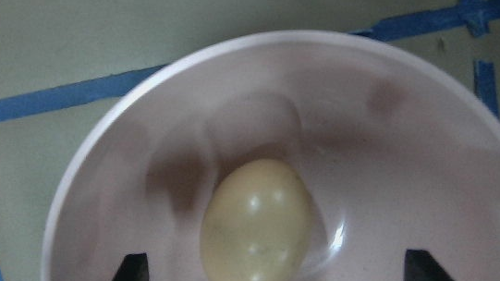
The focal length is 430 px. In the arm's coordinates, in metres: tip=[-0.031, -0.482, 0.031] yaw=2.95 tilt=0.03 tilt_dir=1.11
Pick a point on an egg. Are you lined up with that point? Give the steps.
Egg: pixel (257, 220)
Where the gripper would land: (272, 260)
Gap right in the image: about -0.006 m
Gap up in the image: about 0.015 m
Image right, in the arm's axes = (cos(yaw), sin(yaw)) = (cos(2.95), sin(2.95)) = (-0.982, 0.190)
Image up, in the arm's axes = (-sin(yaw), cos(yaw)) = (-0.190, -0.982)
Move = gap right * image right + gap up * image up = -0.006 * (-0.982, 0.190) + 0.015 * (-0.190, -0.982) = (0.003, -0.016) m
Target = tip + move = (-0.031, -0.482) + (0.003, -0.016) = (-0.028, -0.498) m
Length of the move = sqrt(0.003^2 + (-0.016)^2) = 0.016 m
Lined up (within 0.02 m)? 0.016 < 0.02, so yes
